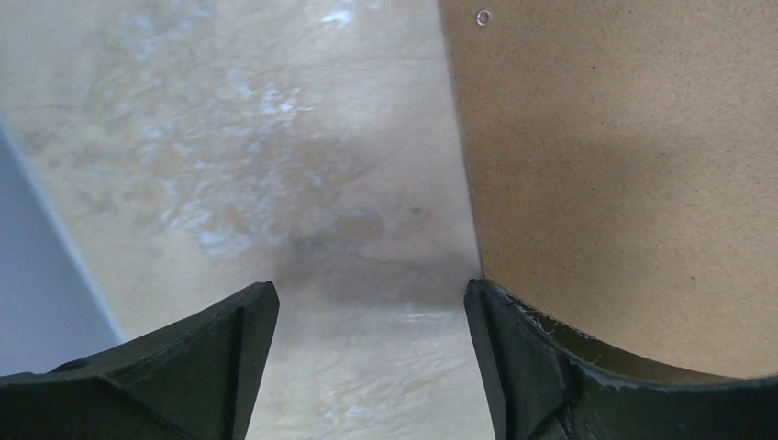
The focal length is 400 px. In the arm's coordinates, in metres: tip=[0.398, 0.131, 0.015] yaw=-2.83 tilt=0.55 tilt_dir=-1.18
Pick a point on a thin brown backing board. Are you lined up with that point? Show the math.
Thin brown backing board: at (616, 92)
Spot straight below the gripper: (375, 284)
Error right in the picture ~ 0.080 m
Error up in the picture ~ 0.071 m
Picture right, in the arm's axes = (cos(yaw), sin(yaw)) = (cos(-2.83), sin(-2.83)) = (-0.952, -0.307)
Picture up, in the arm's axes = (-sin(yaw), cos(yaw)) = (0.307, -0.952)
Move = error right * picture right + error up * picture up = 0.080 * (-0.952, -0.307) + 0.071 * (0.307, -0.952) = (-0.054, -0.092) m
Target = tip + move = (0.398, 0.131) + (-0.054, -0.092) = (0.344, 0.039) m
Length of the move = sqrt((-0.054)**2 + (-0.092)**2) = 0.107 m
Lined up (within 0.02 m)? 0.107 >= 0.02, so no
